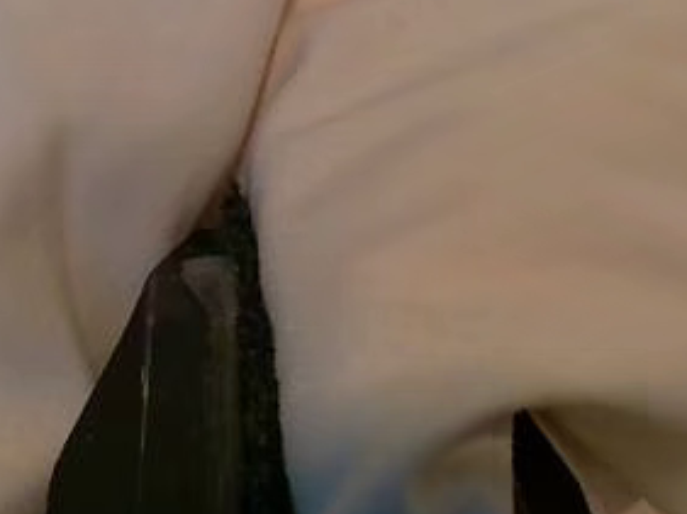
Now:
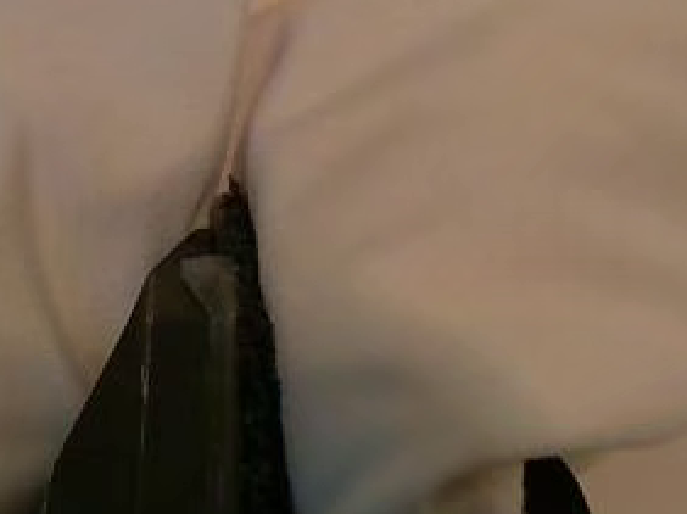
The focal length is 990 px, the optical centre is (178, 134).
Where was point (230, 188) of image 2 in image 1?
moved
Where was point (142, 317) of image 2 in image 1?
on the gripper
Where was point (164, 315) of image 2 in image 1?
on the gripper
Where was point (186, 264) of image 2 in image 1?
on the gripper
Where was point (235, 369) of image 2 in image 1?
on the gripper
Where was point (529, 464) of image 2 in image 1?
on the gripper
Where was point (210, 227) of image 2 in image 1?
on the gripper
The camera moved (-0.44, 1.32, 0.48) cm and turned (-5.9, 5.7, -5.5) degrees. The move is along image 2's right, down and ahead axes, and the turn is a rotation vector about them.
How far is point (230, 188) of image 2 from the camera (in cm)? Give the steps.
Same point in image 1: it moved, so can't triangulate
Depth by eye ≈ 9.3 cm
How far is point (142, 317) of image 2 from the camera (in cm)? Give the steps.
Same point in image 1: it moves with the camera, so can't triangulate
Depth by eye ≈ 7.5 cm
